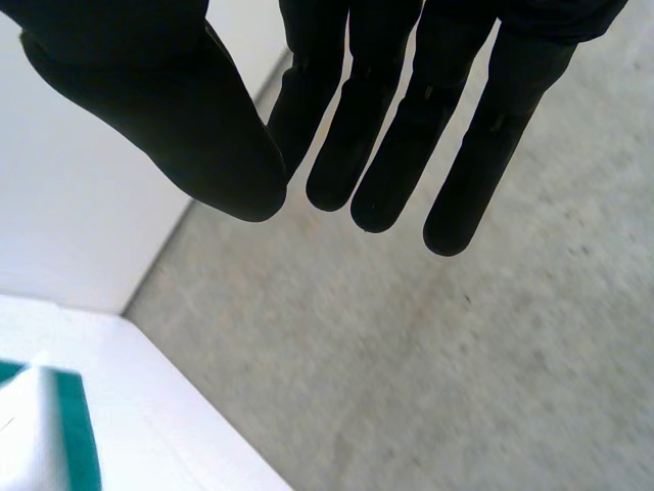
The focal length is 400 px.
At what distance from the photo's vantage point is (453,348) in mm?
637

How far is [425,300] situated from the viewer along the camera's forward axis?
67.7 centimetres

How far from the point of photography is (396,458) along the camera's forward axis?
62.6 cm

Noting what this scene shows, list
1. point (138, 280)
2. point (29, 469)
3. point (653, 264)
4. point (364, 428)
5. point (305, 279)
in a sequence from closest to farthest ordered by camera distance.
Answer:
point (29, 469) < point (653, 264) < point (364, 428) < point (305, 279) < point (138, 280)

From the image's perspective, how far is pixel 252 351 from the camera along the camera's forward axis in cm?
78.7

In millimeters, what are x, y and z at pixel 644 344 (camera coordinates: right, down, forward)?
(433, 138, 538)

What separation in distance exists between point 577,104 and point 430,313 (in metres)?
0.423

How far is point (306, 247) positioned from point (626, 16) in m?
0.678

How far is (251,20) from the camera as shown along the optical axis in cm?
86.8

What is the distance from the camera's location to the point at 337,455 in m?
0.664

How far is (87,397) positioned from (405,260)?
21.35 inches

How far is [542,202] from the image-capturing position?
25.29 inches

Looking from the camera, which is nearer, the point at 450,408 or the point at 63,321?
the point at 450,408

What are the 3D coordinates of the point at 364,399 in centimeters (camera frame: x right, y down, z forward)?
(6.8, 26.3, 67.2)

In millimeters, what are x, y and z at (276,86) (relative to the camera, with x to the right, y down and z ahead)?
(-112, -369, 953)

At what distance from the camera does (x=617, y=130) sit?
62.5 centimetres

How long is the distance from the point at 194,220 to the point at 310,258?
331 mm

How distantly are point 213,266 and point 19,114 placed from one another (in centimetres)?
43.4

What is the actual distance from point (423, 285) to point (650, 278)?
0.314m

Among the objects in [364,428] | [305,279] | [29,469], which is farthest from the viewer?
[305,279]

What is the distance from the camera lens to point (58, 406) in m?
0.526

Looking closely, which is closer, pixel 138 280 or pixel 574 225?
pixel 574 225
